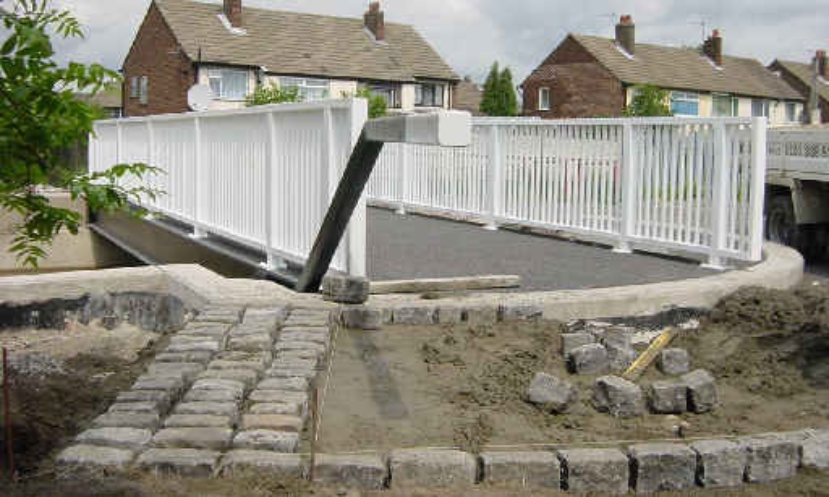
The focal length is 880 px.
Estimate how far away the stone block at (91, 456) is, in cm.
378.7
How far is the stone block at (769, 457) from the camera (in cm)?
412.1
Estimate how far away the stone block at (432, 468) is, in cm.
386.2
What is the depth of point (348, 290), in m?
6.613
